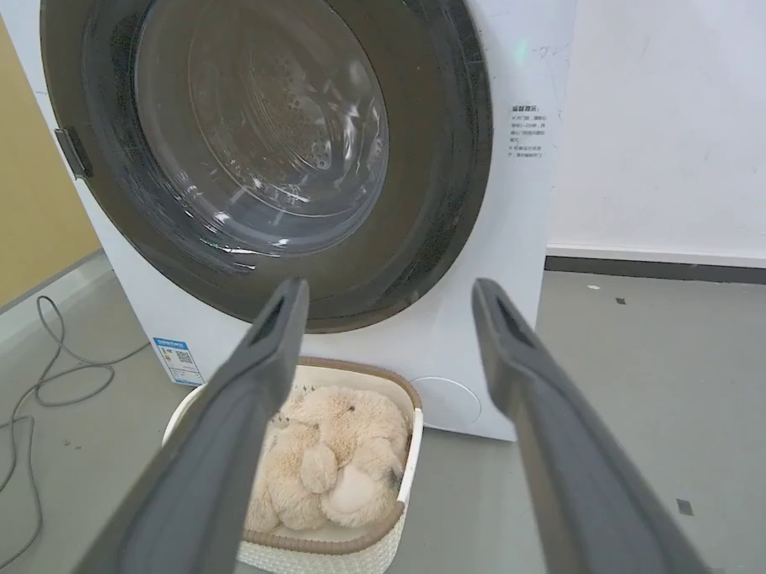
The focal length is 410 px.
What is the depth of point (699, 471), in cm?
56.6
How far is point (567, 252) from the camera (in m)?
0.971
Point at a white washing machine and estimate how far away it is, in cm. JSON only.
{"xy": [302, 114], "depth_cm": 46.9}
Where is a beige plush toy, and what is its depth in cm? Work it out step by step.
Position in the image: (333, 461)
Opposite edges: (317, 527), (347, 388)
Span in the image = sqrt((347 - 317)^2 + (527 - 388)^2) = 142 px
Actual span ≈ 16.9 cm
Distance from the camera = focal length * actual span / span in the image = 410 * 16.9 / 142 = 48.8 cm
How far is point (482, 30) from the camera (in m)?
0.338
